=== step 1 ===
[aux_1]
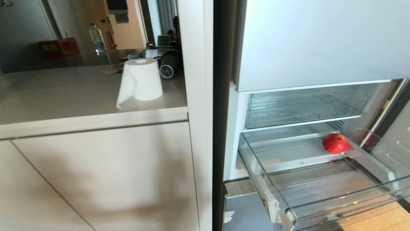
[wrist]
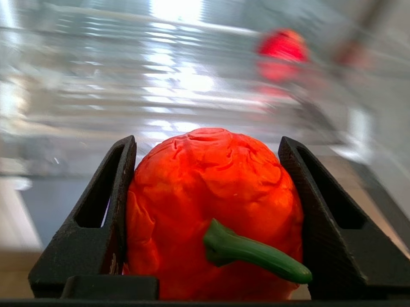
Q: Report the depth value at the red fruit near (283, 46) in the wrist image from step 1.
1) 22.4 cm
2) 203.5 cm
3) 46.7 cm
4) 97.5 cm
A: 3
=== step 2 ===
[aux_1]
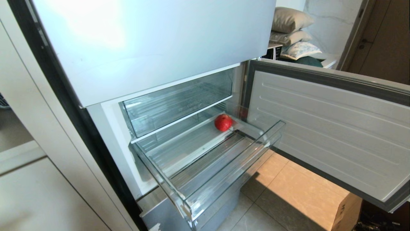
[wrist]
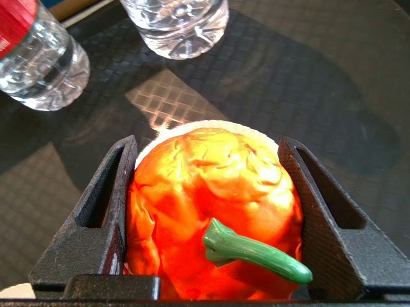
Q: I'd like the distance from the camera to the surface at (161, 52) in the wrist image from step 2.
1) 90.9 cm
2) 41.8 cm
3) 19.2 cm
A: 3
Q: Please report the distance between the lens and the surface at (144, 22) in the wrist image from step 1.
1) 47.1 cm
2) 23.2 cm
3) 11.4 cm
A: 1
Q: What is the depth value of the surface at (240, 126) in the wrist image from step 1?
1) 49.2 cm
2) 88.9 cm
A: 1
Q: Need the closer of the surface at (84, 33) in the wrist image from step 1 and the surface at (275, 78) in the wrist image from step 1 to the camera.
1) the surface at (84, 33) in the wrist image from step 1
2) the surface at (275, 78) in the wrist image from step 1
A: 1
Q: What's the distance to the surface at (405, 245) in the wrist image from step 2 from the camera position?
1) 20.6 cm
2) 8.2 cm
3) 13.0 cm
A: 3
